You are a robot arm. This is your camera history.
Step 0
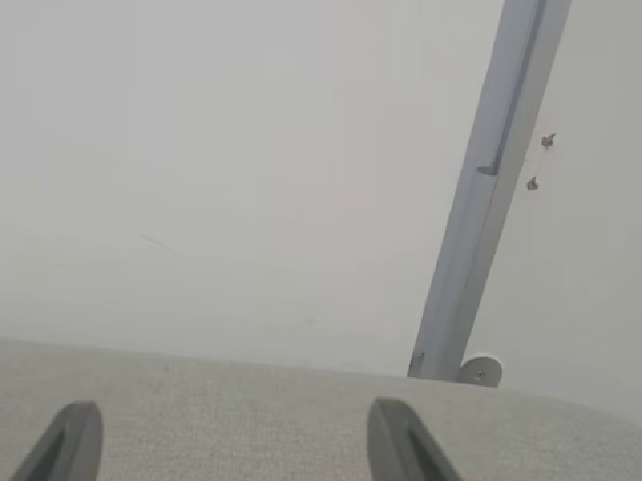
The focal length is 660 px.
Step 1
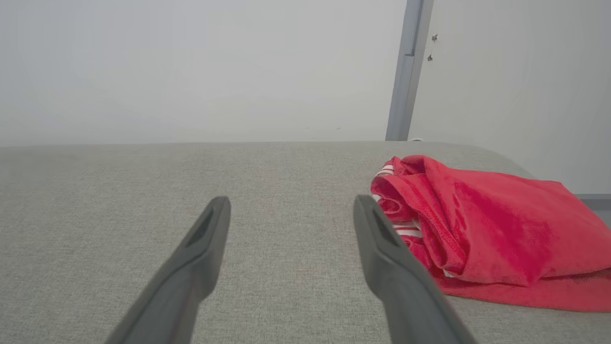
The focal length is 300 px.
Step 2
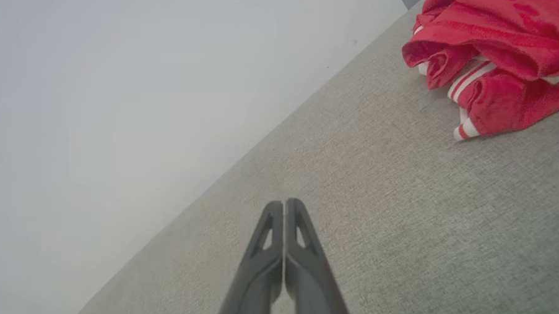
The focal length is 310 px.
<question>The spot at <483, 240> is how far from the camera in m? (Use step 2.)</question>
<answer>About 0.153m from the camera.</answer>
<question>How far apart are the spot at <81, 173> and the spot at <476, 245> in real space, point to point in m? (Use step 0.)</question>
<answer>Roughly 0.338m.</answer>
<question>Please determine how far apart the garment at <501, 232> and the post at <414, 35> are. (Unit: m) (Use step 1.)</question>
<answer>Around 0.430m, point to point.</answer>
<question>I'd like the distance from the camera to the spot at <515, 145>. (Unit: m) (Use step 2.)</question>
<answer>Close to 0.169m.</answer>
